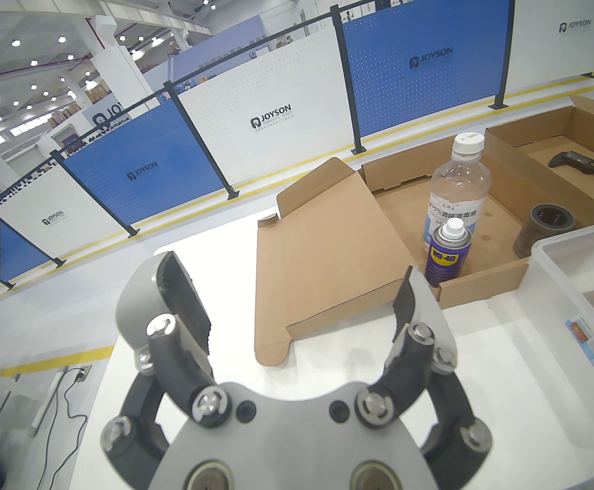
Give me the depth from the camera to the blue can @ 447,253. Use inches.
Approximately 10.3 in.
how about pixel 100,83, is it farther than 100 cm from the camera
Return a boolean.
True
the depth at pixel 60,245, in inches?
Depth: 116.3 in.
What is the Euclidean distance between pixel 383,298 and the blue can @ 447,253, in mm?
Estimated: 95 mm.
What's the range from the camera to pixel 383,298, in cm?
26.5 cm from the camera.
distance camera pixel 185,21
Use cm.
Somewhere near 234.3 cm.
